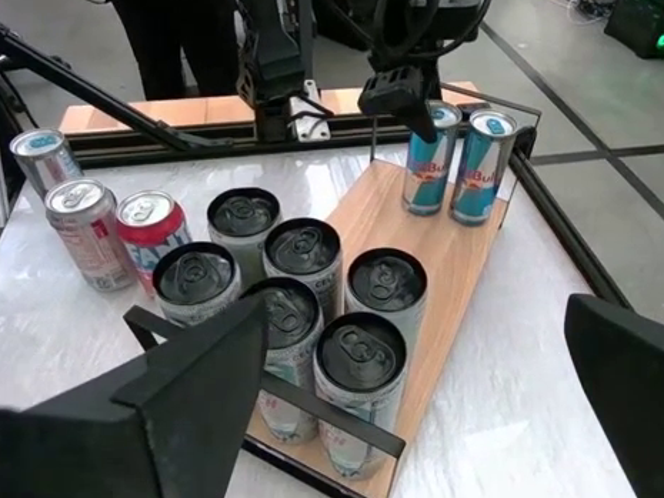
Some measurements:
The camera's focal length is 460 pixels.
In the real scene, pixel (239, 139) and pixel (570, 17) are separated by 374.6 centimeters, point to point.
From where the picture was taken, pixel (312, 210) is about 65.3 centimeters away.
Between pixel (571, 79) and pixel (363, 224), the distance is 280.6 centimeters.
Looking through the camera, pixel (571, 79) is about 273.3 centimeters away.
From the look of it, pixel (477, 364) is 48.6 centimeters from the camera.
